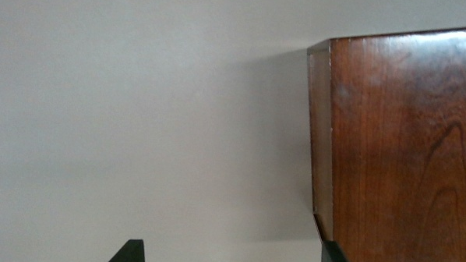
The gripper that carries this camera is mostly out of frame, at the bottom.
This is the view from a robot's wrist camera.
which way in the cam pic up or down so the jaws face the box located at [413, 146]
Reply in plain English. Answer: Up.
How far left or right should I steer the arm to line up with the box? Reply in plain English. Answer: It comes to 8.7 inches right.
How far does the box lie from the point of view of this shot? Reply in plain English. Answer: I'd say 15.4 inches.
